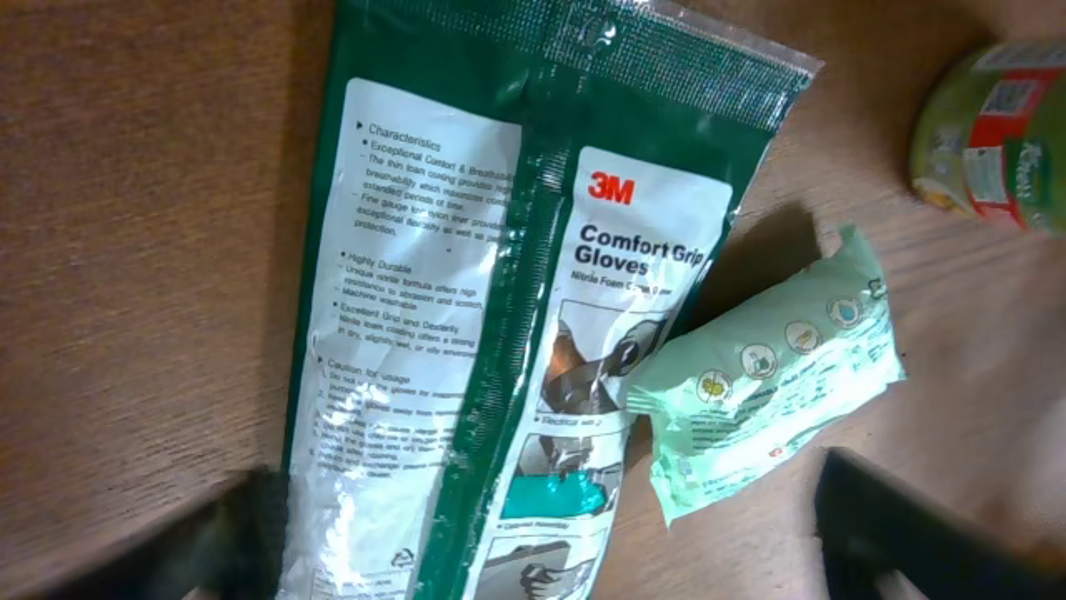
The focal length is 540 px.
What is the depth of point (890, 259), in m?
0.233
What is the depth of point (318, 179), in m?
0.151
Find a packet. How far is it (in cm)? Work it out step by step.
Position in the image: (745, 385)
Endpoints: (652, 451), (886, 296)
Size in pixels = √((886 - 652)² + (451 - 296)²) = 281 px
True size ≈ 10.1 cm
Distance from the camera = focal length · true size / size in pixels = 540 · 10.1 / 281 = 19.4 cm
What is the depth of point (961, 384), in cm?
28.0
